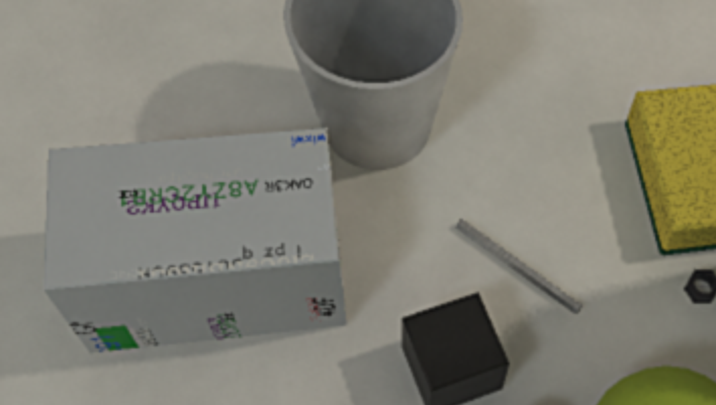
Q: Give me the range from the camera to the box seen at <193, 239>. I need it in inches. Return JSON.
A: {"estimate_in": 18.1}
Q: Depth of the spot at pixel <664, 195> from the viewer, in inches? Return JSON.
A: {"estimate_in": 20.2}
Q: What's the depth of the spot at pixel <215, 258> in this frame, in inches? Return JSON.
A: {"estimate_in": 17.9}
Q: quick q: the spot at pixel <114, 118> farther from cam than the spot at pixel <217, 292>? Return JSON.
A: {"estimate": true}
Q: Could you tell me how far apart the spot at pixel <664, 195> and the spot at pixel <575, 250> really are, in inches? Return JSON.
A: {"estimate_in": 2.2}
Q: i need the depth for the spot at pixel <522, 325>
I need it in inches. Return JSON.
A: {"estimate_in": 20.2}
